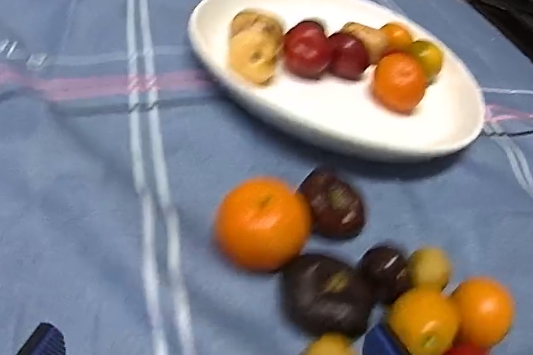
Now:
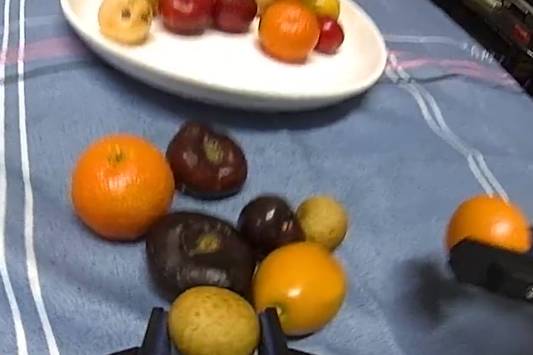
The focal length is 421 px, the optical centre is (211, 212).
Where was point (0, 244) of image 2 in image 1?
[146, 269]
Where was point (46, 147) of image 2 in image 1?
[183, 178]
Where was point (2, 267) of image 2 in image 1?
[149, 291]
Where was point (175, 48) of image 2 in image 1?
[297, 91]
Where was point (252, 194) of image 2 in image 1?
[369, 238]
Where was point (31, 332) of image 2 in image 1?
[174, 351]
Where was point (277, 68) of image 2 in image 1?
[389, 118]
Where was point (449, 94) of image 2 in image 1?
out of view
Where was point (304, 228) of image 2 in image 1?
[415, 275]
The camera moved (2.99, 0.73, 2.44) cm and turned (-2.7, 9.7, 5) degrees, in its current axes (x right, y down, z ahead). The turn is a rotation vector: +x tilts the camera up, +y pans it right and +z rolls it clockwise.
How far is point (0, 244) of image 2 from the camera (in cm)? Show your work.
Same point in image 1: (146, 269)
Lens distortion: too large to triangulate
Depth by eye: about 16.5 cm
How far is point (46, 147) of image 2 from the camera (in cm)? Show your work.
Same point in image 1: (183, 178)
Lens distortion: too large to triangulate
Depth by eye: about 21.8 cm
